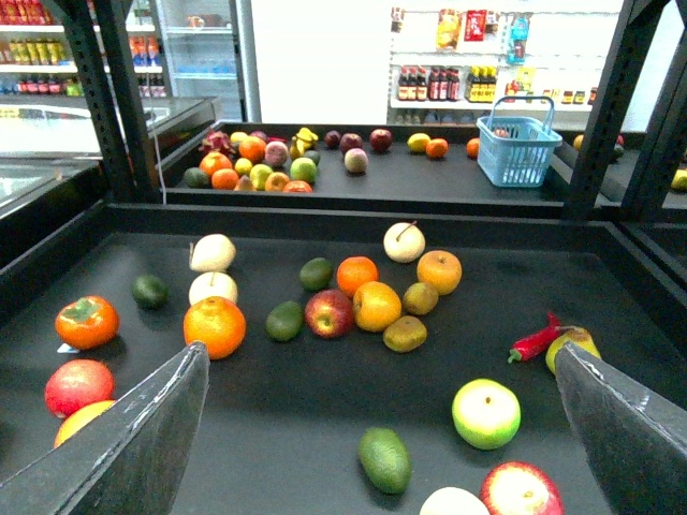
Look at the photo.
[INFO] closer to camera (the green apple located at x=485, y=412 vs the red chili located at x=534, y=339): the green apple
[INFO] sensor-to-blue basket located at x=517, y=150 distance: 1324 mm
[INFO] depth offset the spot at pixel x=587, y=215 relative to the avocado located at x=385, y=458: 516 mm
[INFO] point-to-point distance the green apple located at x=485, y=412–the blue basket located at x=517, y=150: 1025 mm
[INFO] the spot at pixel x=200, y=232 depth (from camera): 1050 mm
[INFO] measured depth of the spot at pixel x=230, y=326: 660 mm
